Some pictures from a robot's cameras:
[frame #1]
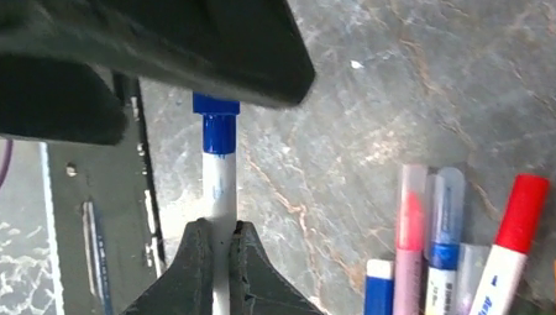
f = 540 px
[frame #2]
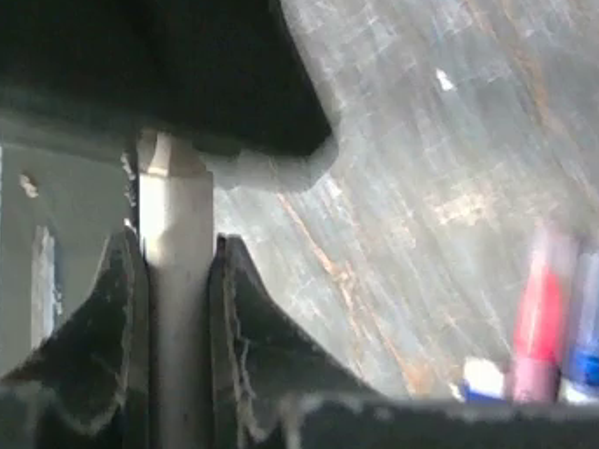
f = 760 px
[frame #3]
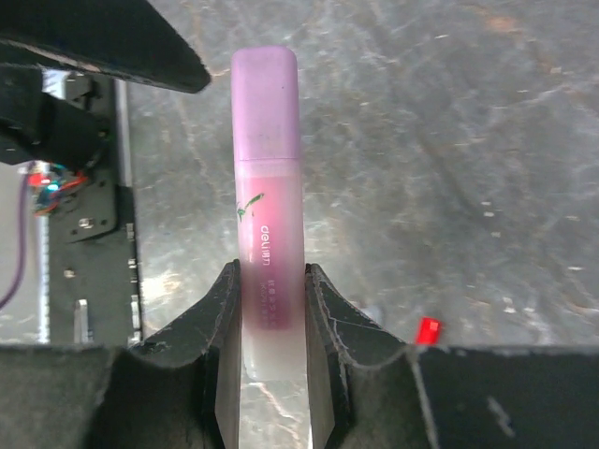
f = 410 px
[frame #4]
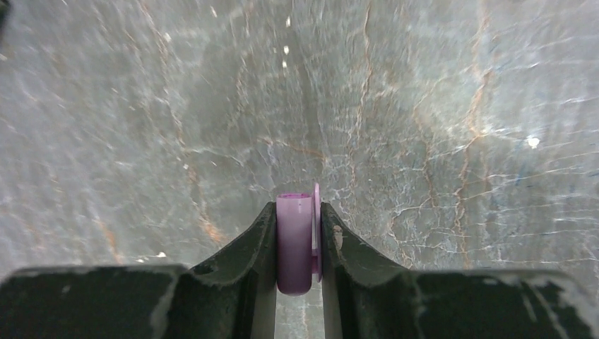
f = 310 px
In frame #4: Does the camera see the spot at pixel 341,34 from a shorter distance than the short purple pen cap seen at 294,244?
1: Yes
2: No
2
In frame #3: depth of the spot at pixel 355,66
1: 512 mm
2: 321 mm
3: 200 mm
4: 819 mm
2
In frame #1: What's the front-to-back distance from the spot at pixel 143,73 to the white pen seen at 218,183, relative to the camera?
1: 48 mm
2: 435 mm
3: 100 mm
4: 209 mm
1
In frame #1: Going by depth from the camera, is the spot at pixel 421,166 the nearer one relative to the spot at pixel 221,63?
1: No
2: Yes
1
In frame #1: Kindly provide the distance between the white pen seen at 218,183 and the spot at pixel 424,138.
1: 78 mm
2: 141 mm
2
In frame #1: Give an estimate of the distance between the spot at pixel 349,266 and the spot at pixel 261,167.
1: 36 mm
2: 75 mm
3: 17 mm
2
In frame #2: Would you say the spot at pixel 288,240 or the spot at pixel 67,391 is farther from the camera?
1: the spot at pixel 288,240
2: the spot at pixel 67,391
1
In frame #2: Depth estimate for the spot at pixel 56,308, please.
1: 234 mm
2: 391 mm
2
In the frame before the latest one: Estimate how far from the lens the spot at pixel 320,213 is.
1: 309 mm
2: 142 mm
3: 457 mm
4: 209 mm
1
